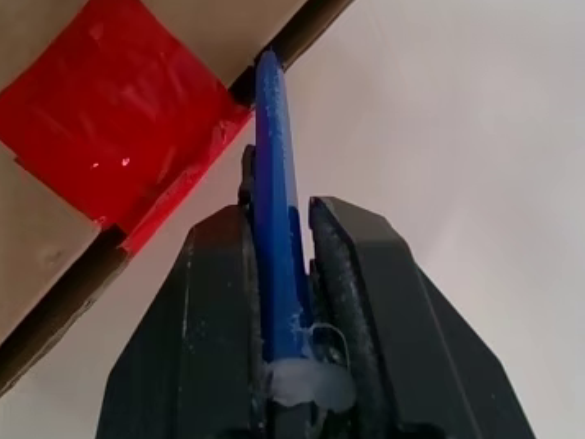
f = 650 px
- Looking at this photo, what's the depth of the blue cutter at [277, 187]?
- The depth of the blue cutter at [277, 187] is 86mm.
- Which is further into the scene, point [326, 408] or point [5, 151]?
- In terms of distance to the camera, between point [326, 408] and point [5, 151] the larger belongs to point [5, 151].
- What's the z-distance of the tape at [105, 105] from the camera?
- From the lens, the tape at [105, 105] is about 121mm away.
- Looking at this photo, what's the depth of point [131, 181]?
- The distance from the camera to point [131, 181] is 124mm.
